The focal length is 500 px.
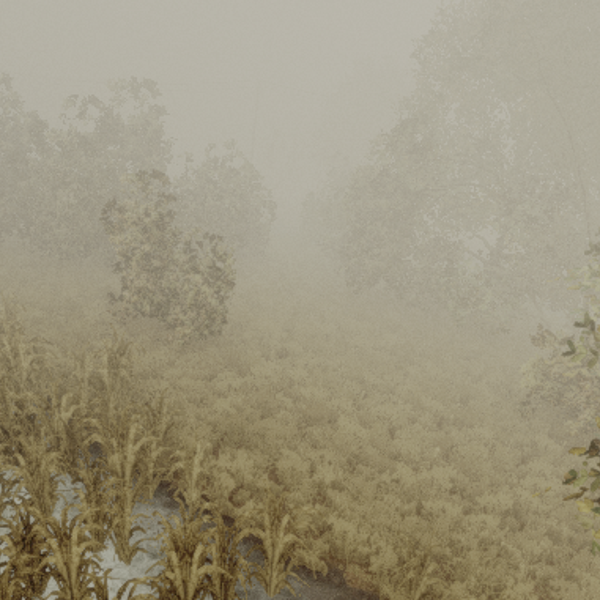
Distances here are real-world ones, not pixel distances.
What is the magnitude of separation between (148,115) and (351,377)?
14662 mm

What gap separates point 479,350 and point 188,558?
533 inches

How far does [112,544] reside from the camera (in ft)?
22.2

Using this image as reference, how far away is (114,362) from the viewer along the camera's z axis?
9.39 m

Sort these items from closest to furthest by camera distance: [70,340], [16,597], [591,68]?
[16,597] → [70,340] → [591,68]

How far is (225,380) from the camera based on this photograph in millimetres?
11394

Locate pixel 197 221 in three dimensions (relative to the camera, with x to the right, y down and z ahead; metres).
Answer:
(-4.67, -3.42, 23.20)

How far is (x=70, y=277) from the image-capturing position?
18707 millimetres

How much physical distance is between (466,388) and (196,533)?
28.7 feet

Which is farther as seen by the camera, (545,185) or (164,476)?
(545,185)

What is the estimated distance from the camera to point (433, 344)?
55.3 feet

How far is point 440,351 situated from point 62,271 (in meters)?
14.5

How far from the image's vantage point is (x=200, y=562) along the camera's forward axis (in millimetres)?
5322

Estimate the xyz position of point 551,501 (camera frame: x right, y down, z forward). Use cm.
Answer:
(425, 344, 845)

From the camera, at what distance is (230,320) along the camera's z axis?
16477 mm

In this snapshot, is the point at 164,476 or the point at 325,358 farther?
the point at 325,358

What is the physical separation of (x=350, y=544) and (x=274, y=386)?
18.4ft

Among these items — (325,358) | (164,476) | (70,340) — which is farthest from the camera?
(325,358)

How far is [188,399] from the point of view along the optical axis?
11.0 meters

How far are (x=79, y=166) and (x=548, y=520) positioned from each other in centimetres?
1951

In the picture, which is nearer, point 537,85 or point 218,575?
point 218,575

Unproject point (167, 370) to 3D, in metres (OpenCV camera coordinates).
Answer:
(-3.21, 1.74, 11.88)
